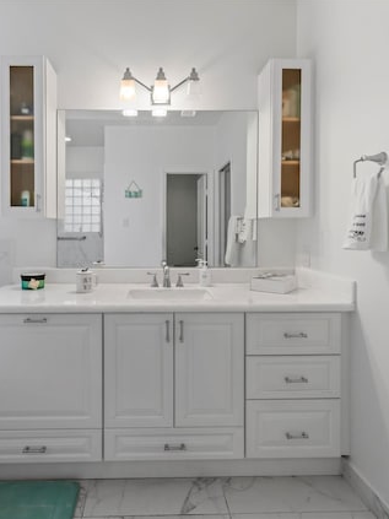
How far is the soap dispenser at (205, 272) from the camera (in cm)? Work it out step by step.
Endpoints: (203, 258), (206, 286)
Actual size ≈ 16.8 cm
Apparent size = √((206 - 203)² + (286 - 258)²) = 28 px
Focal length ≈ 450 px
Depth = focal length × actual size / apparent size = 450 × 16.8 / 28 = 270.0 cm
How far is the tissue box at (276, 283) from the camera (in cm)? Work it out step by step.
Endpoints: (250, 284), (297, 284)
Actual size ≈ 25.2 cm
Apparent size = 297 - 250 = 47 px
Depth = focal length × actual size / apparent size = 450 × 25.2 / 47 = 241.3 cm
